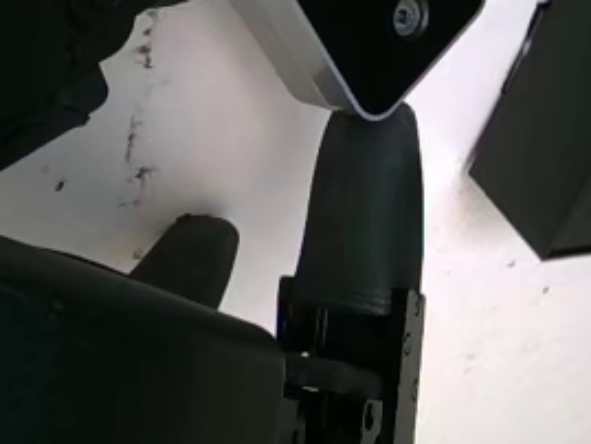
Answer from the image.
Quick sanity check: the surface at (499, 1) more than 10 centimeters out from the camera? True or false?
true
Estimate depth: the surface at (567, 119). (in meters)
Close to 0.224 meters.
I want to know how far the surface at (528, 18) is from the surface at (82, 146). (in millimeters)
120 millimeters or so.
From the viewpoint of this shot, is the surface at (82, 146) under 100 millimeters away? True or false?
false
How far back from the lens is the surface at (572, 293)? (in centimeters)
About 33.8 centimeters from the camera.
